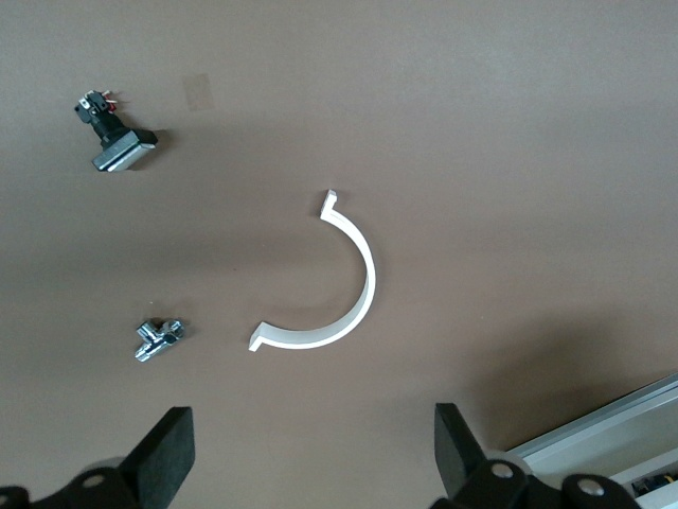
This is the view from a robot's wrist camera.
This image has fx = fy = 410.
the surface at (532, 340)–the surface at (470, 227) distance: 17 cm.
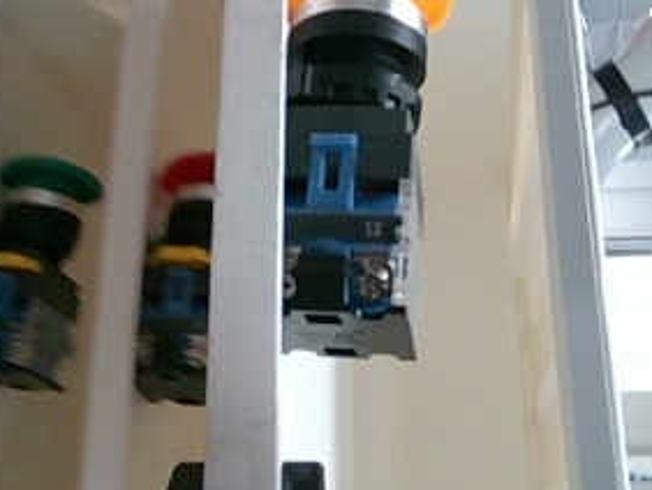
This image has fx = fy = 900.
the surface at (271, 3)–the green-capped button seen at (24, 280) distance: 16 cm.
